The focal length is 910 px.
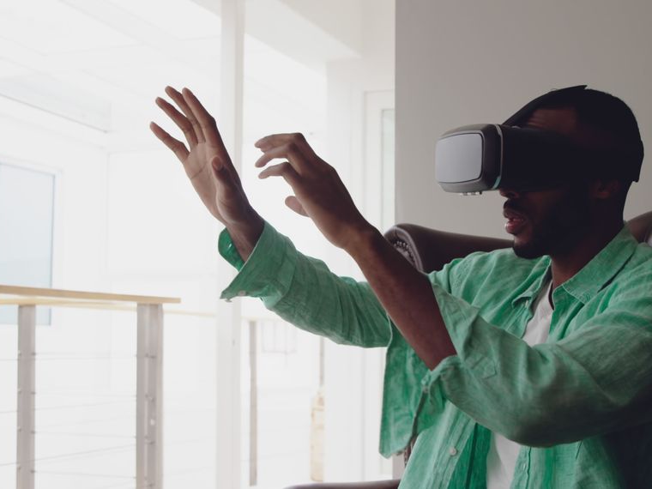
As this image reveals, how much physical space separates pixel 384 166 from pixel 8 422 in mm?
3886

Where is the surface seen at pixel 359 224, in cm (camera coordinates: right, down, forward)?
(3, -2, 89)

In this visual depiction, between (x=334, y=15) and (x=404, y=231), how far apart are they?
2747 mm

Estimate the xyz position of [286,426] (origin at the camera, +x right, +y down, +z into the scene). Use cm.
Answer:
(-30, 139, 694)

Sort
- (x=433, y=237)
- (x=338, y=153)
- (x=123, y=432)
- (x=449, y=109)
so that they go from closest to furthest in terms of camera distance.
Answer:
(x=433, y=237) → (x=449, y=109) → (x=338, y=153) → (x=123, y=432)

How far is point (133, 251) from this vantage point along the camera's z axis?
821 cm

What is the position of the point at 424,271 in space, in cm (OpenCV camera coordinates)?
(18, 5, 166)

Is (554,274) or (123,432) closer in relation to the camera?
(554,274)

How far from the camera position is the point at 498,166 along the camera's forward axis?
0.94 m

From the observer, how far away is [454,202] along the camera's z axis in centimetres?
231

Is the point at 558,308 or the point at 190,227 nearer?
the point at 558,308

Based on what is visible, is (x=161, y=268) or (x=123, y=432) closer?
(x=123, y=432)

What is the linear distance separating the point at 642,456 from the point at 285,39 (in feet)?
11.7

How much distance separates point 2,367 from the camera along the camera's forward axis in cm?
704

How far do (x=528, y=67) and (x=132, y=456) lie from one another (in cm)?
445

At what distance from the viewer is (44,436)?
681cm

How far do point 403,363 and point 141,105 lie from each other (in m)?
6.31

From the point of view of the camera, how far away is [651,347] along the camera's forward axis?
91cm

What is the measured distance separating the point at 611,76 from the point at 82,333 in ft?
22.2

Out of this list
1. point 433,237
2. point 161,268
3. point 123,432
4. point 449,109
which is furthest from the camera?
point 161,268

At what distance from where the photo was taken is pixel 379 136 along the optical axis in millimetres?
4628

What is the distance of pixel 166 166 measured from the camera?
26.4 feet

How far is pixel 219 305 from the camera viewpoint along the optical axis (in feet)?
12.0
